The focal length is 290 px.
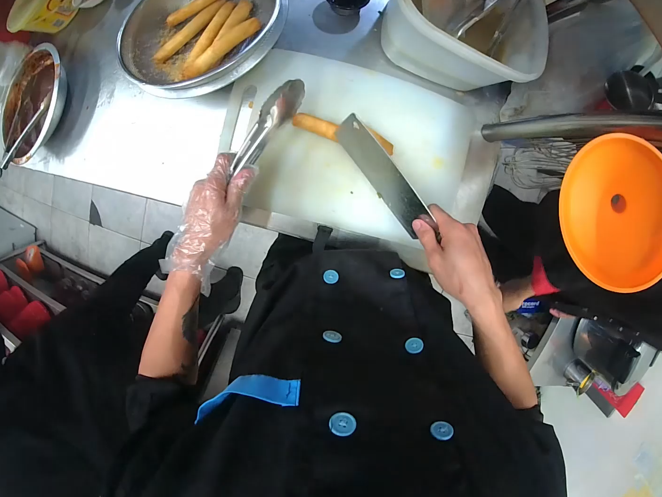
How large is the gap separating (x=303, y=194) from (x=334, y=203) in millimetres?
50

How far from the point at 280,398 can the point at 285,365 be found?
1.48 inches

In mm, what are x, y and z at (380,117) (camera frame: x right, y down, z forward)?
(77, -203, 414)

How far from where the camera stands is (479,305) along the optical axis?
0.972 ft

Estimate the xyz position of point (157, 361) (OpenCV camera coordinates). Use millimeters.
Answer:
(-225, 147, 307)

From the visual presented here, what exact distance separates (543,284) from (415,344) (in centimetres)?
41.4

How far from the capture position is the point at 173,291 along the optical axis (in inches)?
13.05

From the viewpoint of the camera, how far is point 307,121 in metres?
0.388

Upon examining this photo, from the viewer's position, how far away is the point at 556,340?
3.226ft

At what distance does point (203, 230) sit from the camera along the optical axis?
33.4 centimetres

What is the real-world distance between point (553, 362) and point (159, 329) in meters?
1.521

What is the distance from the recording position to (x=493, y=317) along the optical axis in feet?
0.967

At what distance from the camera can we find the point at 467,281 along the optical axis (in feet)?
0.983

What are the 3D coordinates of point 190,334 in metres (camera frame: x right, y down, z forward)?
(-0.189, 0.115, 0.345)

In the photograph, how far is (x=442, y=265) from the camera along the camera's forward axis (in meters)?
0.317

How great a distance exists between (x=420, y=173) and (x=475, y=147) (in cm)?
12.1

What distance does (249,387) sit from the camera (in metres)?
0.199
